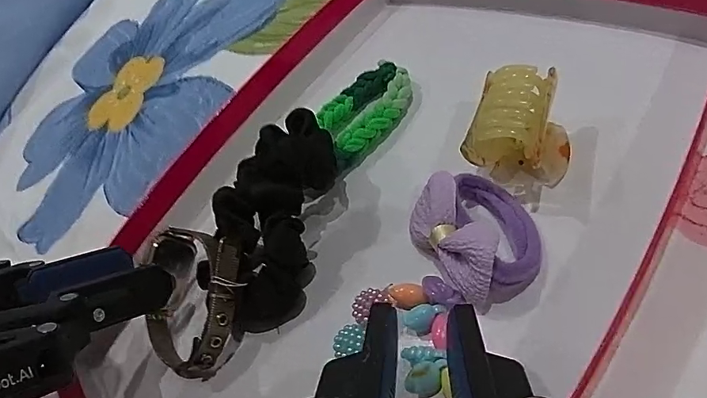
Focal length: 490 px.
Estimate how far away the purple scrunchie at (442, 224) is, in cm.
17.0
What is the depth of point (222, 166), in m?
0.240
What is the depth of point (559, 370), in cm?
12.9
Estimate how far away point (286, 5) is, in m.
0.302
